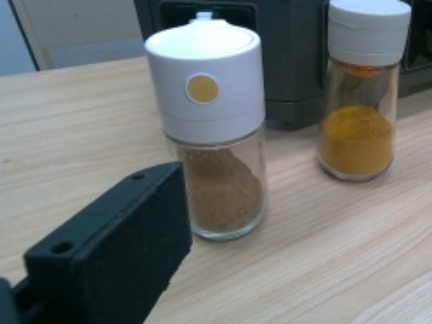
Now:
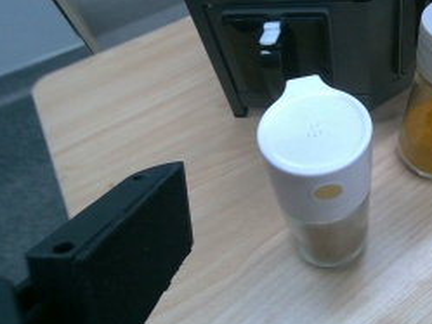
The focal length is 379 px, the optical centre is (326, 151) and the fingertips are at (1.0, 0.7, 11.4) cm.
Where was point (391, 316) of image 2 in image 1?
[274, 293]
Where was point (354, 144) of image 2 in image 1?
[239, 46]
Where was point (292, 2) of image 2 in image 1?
out of view
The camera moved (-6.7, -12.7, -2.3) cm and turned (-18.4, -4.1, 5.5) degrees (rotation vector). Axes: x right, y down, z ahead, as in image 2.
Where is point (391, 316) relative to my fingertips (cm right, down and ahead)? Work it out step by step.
Same point in image 1: (274, 293)
Lens distortion: small
Without the rotation = (274, 293) rotated by (18.4, 4.1, -5.5) degrees = (311, 168)
Disparity in y = 168 − 316 = -148 px
Pixels from centre = 168 − 151 = 17 px
Depth = (focal length × move down − pixels from centre × move ahead) / disparity = (379 × (-12.7) − 17 × (-2.3)) / (-148) = (-4813.3 − (-39.1)) / (-148) = -4774.2 / (-148) = 32.3 cm
Right of the camera = (x − centre x) × depth / focal length = (391 − 326) × 32.3 / 379 = 5.5 cm
Down from the camera = (y − centre y) × depth / focal length = (316 − 151) × 32.3 / 379 = 14.1 cm
From the fingertips = (right, down, depth) − fingertips = (5.5, 14.1, 32.3) − (1.0, 0.7, 11.4) = (4.5, 13.4, 20.9) cm
Between the fingers? no
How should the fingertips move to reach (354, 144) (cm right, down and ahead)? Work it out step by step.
Same point in image 1: (239, 46)
Lens distortion: small
Without the rotation = (239, 46) rotated by (18.4, 4.1, -5.5) degrees = (239, -91)
Disparity in y = -91 − 144 = -235 px
Pixels from centre = -91 − 151 = -242 px
Depth = (focal length × move down − pixels from centre × move ahead) / disparity = (379 × (-12.7) − (-242) × (-2.3)) / (-235) = (-4813.3 − 556.6) / (-235) = -5369.9 / (-235) = 22.9 cm
Right of the camera = (x − centre x) × depth / focal length = (354 − 326) × 22.9 / 379 = 1.7 cm
Down from the camera = (y − centre y) × depth / focal length = (144 − 151) × 22.9 / 379 = -0.4 cm
From the fingertips = (right, down, depth) − fingertips = (1.7, -0.4, 22.9) − (1.0, 0.7, 11.4) = (0.7, -1.1, 11.5) cm
Between the fingers? no
